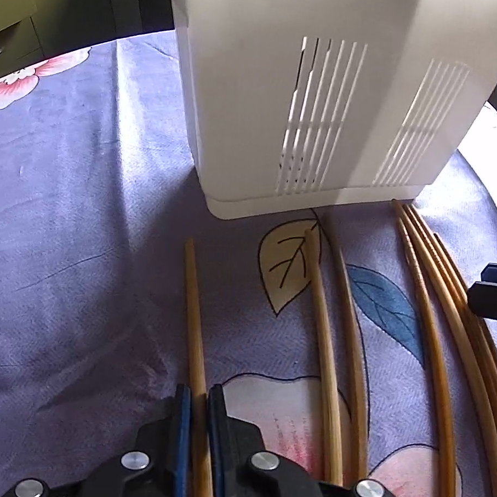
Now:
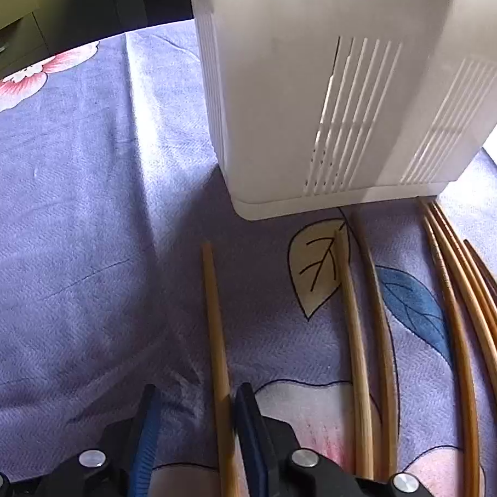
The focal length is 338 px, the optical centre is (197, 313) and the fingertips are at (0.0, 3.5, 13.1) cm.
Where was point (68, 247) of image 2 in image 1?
[47, 241]
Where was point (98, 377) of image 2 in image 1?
[69, 366]
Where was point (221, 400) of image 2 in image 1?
[197, 396]
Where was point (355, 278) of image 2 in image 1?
[326, 276]
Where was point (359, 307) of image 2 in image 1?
[328, 304]
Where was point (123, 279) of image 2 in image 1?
[97, 272]
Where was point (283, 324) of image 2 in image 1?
[251, 319]
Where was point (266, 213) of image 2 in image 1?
[238, 212]
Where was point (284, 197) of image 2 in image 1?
[256, 196]
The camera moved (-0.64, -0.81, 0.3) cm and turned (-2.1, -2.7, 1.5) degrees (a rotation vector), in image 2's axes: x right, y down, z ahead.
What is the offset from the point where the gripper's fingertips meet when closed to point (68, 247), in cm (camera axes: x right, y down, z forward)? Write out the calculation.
Match in image 1: (47, 241)
Lens distortion: too large to triangulate
Depth ≈ 16.2 cm
Right of the camera ≈ -6.6 cm
Down from the camera ≈ -3.4 cm
Offset = (right, down, depth) − fingertips = (-6.6, -3.4, 16.2) − (0.0, 3.5, 13.1) = (-6.6, -6.9, 3.1) cm
Between the fingers? no
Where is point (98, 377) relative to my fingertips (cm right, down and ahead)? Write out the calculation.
Match in image 1: (69, 366)
Lens distortion: small
With the camera's turn undone = (69, 366) rotated by (2.1, 2.7, -1.5) degrees = (89, 356)
Parallax in y = 356 − 377 = -21 px
Pixels from centre = 356 − 313 = 43 px
Depth = (focal length × move down − pixels from centre × move ahead) ÷ parallax = (338 × (-0.81) − 43 × 0.3) ÷ (-21) = (-273.78 − 12.9) ÷ (-21) = -286.68 ÷ (-21) = 13.7 cm
Right of the camera ≈ -4.2 cm
Down from the camera ≈ 2.7 cm
Offset = (right, down, depth) − fingertips = (-4.2, 2.7, 13.7) − (0.0, 3.5, 13.1) = (-4.2, -0.8, 0.6) cm
Between the fingers? maybe
